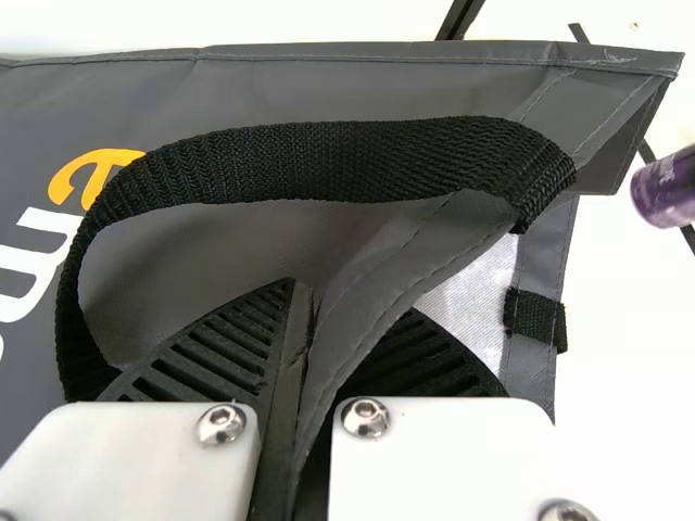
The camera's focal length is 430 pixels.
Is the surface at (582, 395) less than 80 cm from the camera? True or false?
true
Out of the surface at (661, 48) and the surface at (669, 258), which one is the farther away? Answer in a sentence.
Between the surface at (661, 48) and the surface at (669, 258), the more distant from the lens is the surface at (661, 48).
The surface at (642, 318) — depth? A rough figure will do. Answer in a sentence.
Along the camera's viewing axis, the surface at (642, 318) is 43 cm out.
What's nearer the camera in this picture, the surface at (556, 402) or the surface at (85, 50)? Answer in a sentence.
Of the surface at (556, 402) and the surface at (85, 50), the shallower in depth is the surface at (85, 50).
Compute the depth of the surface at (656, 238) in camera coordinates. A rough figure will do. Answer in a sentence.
Relative to the camera, the surface at (656, 238) sits at a depth of 46 cm.
